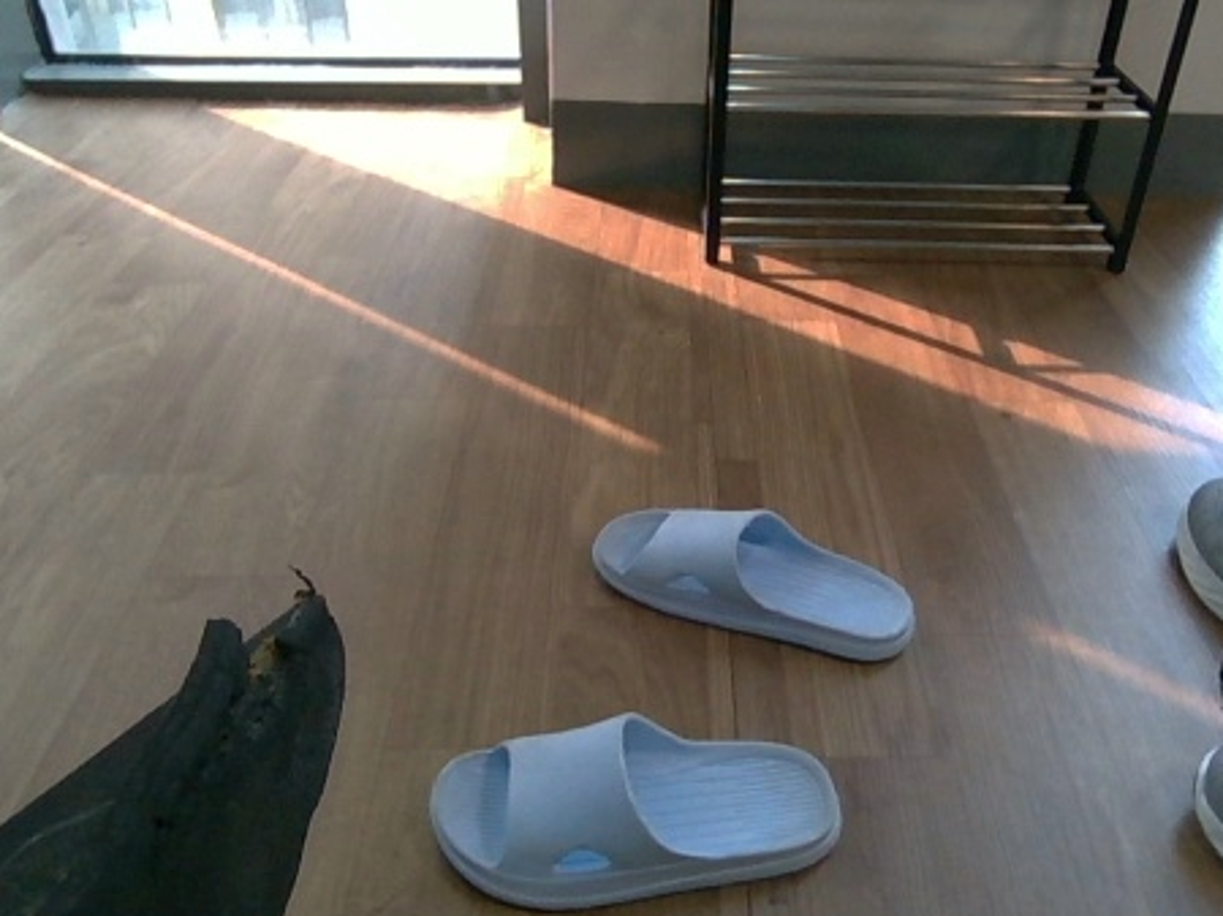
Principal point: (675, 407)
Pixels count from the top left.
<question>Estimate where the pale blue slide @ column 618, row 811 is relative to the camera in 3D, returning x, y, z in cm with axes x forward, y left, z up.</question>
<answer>(60.1, 3.2, -22.5)</answer>
